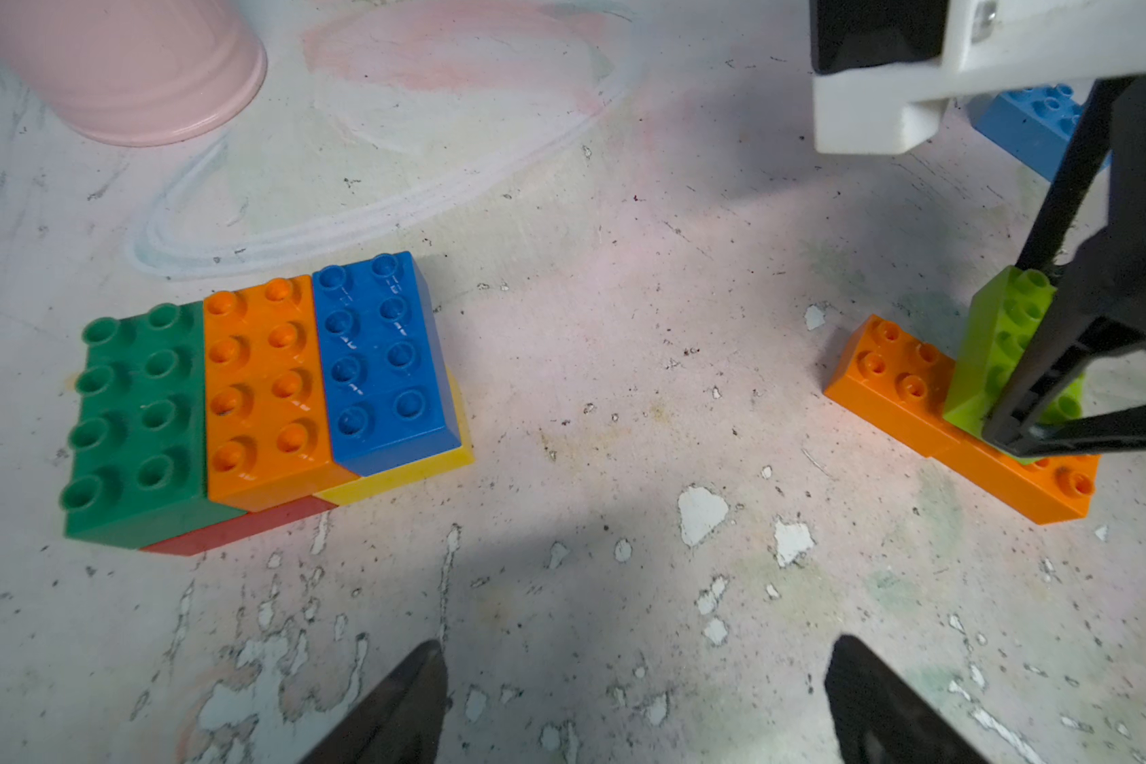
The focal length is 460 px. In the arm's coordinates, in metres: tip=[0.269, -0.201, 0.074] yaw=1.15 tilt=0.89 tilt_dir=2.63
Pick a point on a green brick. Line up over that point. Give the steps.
Green brick: pixel (133, 499)
Where the gripper would land: (616, 627)
Gap right in the picture ≈ -0.132 m
Gap up in the picture ≈ 0.031 m
Picture right, in the arm's axes = (cos(yaw), sin(yaw)) = (cos(1.15), sin(1.15)) = (0.408, 0.913)
Picture up, in the arm's axes = (-sin(yaw), cos(yaw)) = (-0.913, 0.408)
Move = gap right × picture right + gap up × picture up = -0.132 × (0.408, 0.913) + 0.031 × (-0.913, 0.408) = (-0.082, -0.108) m
New position = tip + move = (0.269, -0.201) + (-0.082, -0.108) = (0.187, -0.309) m
Length of the move = √((-0.082)² + (-0.108)²) = 0.136 m
Lined up already (within 0.02 m)? 0.136 ≥ 0.02, so no
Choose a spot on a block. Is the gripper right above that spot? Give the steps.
Block: pixel (274, 465)
Where the gripper would land: (616, 627)
Gap right in the picture ≈ -0.100 m
Gap up in the picture ≈ 0.040 m
Picture right, in the arm's axes = (cos(yaw), sin(yaw)) = (cos(1.15), sin(1.15)) = (0.408, 0.913)
Picture up, in the arm's axes = (-sin(yaw), cos(yaw)) = (-0.913, 0.408)
Move = gap right × picture right + gap up × picture up = -0.100 × (0.408, 0.913) + 0.040 × (-0.913, 0.408) = (-0.077, -0.075) m
New position = tip + move = (0.269, -0.201) + (-0.077, -0.075) = (0.192, -0.276) m
Length of the move = √((-0.077)² + (-0.075)²) = 0.107 m
Lined up (within 0.02 m)? 0.107 ≥ 0.02, so no
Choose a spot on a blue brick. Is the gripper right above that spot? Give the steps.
Blue brick: pixel (383, 360)
Where the gripper would land: (616, 627)
Gap right in the picture ≈ -0.077 m
Gap up in the picture ≈ 0.071 m
Picture right, in the arm's axes = (cos(yaw), sin(yaw)) = (cos(1.15), sin(1.15)) = (0.408, 0.913)
Picture up, in the arm's axes = (-sin(yaw), cos(yaw)) = (-0.913, 0.408)
Move = gap right × picture right + gap up × picture up = -0.077 × (0.408, 0.913) + 0.071 × (-0.913, 0.408) = (-0.096, -0.041) m
New position = tip + move = (0.269, -0.201) + (-0.096, -0.041) = (0.173, -0.242) m
Length of the move = √((-0.096)² + (-0.041)²) = 0.104 m
Lined up (within 0.02 m)? 0.104 ≥ 0.02, so no
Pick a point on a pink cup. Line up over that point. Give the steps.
Pink cup: pixel (129, 40)
Where the gripper would land: (616, 627)
Gap right in the picture ≈ -0.200 m
Gap up in the picture ≈ 0.200 m
Picture right, in the arm's axes = (cos(yaw), sin(yaw)) = (cos(1.15), sin(1.15)) = (0.408, 0.913)
Picture up, in the arm's axes = (-sin(yaw), cos(yaw)) = (-0.913, 0.408)
Move = gap right × picture right + gap up × picture up = -0.200 × (0.408, 0.913) + 0.200 × (-0.913, 0.408) = (-0.264, -0.101) m
New position = tip + move = (0.269, -0.201) + (-0.264, -0.101) = (0.005, -0.302) m
Length of the move = √((-0.264)² + (-0.101)²) = 0.283 m
Lined up already (within 0.02 m)? 0.283 ≥ 0.02, so no
